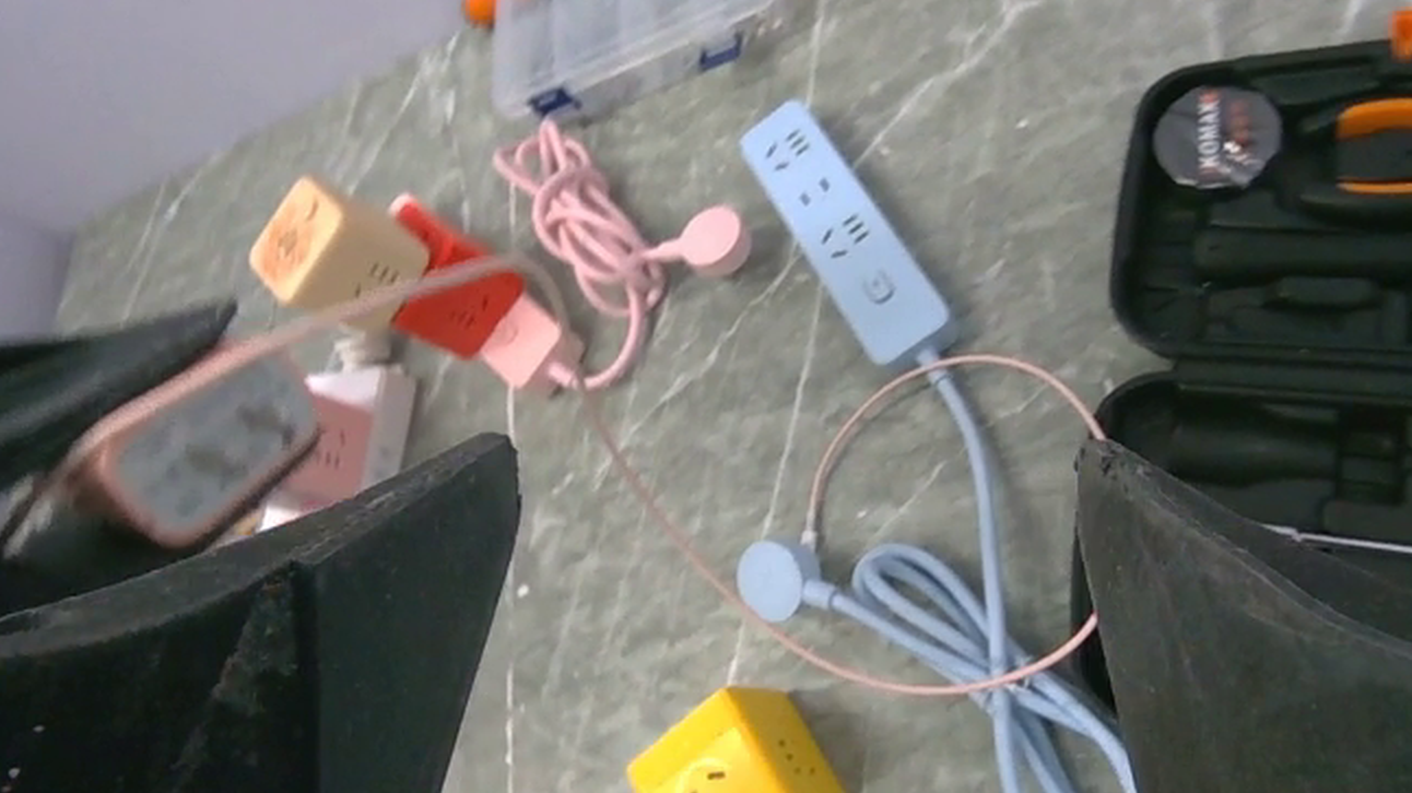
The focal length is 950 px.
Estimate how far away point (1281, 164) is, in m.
0.415
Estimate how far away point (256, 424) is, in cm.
20.3
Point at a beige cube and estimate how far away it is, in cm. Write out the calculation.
Position in the image: (331, 250)
Edge pixels: (274, 217), (377, 287)
Size in pixels = √((377 - 274)² + (287 - 217)²) = 125 px
True size ≈ 6.3 cm
Depth = focal length · true size / size in pixels = 950 · 6.3 / 125 = 47.9 cm
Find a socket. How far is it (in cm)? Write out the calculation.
Position in the image: (877, 287)
Edge pixels: (810, 262), (883, 214)
Size in pixels = √((883 - 810)² + (262 - 214)²) = 87 px
True size ≈ 4.5 cm
Depth = focal length · true size / size in pixels = 950 · 4.5 / 87 = 49.1 cm
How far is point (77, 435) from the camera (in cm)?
17.8
